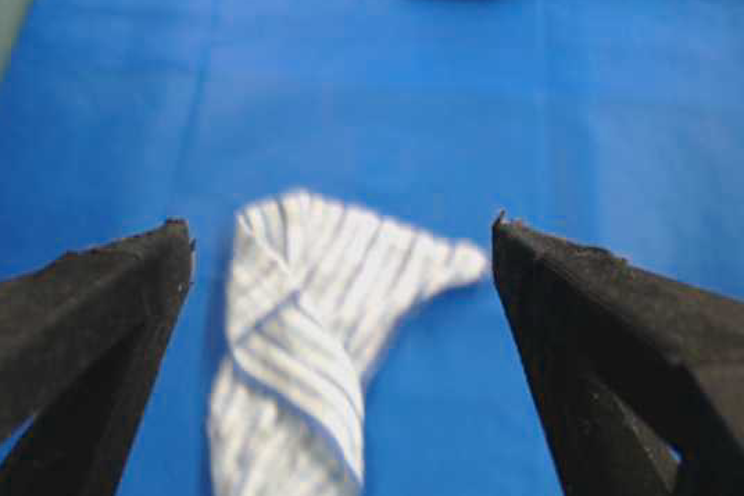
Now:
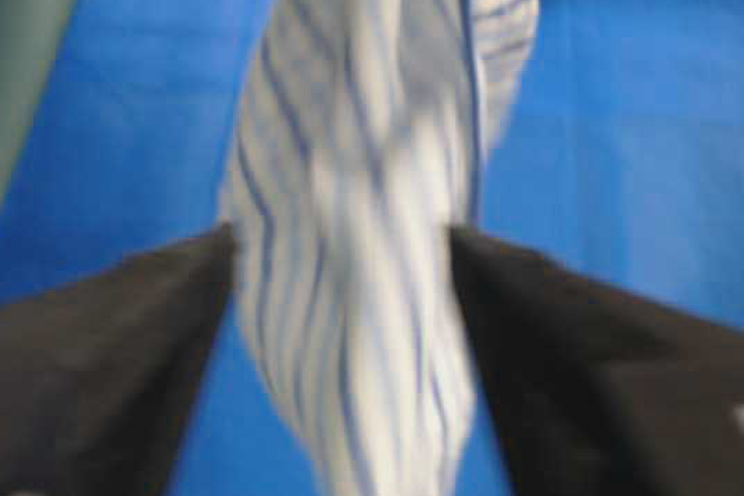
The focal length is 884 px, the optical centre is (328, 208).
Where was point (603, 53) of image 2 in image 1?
[577, 39]
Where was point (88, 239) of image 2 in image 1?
[44, 223]
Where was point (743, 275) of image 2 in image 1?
[719, 262]
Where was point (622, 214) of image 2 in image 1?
[596, 200]
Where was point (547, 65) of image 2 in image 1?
[521, 51]
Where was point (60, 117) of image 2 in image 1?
[19, 99]
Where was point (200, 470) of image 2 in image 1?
[157, 460]
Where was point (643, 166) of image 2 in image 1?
[618, 151]
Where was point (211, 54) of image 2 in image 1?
[177, 37]
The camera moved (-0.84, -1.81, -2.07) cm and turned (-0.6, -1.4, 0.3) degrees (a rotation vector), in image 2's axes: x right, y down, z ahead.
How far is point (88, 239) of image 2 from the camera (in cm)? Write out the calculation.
Same point in image 1: (44, 223)
Lens distortion: small
Without the rotation = (44, 223) rotated by (0.6, 1.4, -0.3) degrees = (68, 215)
Shift in y = 215 − 239 = -24 px
Pixels from centre = 215 − 208 = 7 px
Depth = (focal length × move down − pixels from centre × move ahead) ÷ shift = (884 × (-1.81) − 7 × (-2.07)) ÷ (-24) = (-1600.04 − (-14.49)) ÷ (-24) = -1585.55 ÷ (-24) = 66.1 cm
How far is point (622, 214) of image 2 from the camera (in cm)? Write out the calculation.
Same point in image 1: (596, 200)
Lens distortion: small
Without the rotation = (596, 200) rotated by (0.6, 1.4, -0.3) degrees = (620, 189)
Shift in y = 189 − 214 = -25 px
Pixels from centre = 189 − 208 = -19 px
Depth = (focal length × move down − pixels from centre × move ahead) ÷ shift = (884 × (-1.81) − (-19) × (-2.07)) ÷ (-25) = (-1600.04 − 39.33) ÷ (-25) = -1639.37 ÷ (-25) = 65.6 cm
